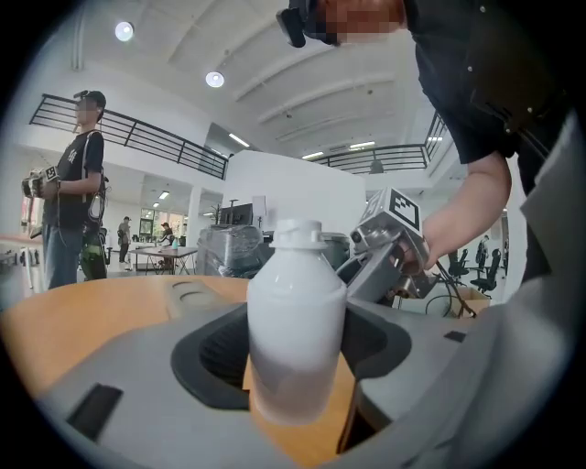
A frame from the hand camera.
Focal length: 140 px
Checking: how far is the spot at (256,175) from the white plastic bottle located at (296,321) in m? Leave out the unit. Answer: 4.97
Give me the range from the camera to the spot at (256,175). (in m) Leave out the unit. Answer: 4.46
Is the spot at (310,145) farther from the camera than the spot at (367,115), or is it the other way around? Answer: spot at (310,145)
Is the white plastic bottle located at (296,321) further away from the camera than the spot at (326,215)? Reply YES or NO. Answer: NO.
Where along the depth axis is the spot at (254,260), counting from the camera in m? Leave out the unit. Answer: 1.73
